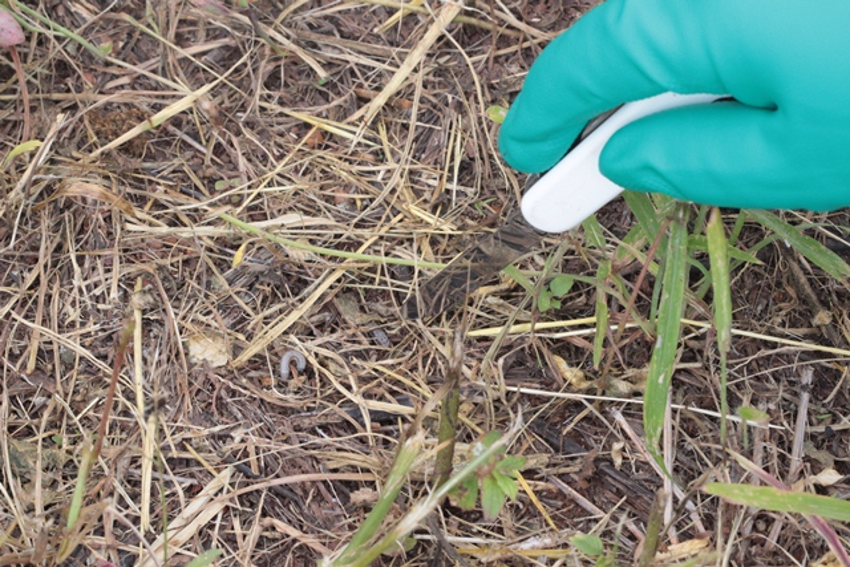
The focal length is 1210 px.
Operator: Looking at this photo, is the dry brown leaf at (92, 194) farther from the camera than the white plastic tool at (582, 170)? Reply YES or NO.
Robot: YES.
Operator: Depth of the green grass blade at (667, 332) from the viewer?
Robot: Approximately 27.8 centimeters.
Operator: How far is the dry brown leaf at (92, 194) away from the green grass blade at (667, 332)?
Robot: Close to 16.5 centimeters.
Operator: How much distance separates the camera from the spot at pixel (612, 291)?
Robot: That's 30.7 centimeters.
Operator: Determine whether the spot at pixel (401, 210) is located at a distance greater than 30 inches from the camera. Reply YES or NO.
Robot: NO.
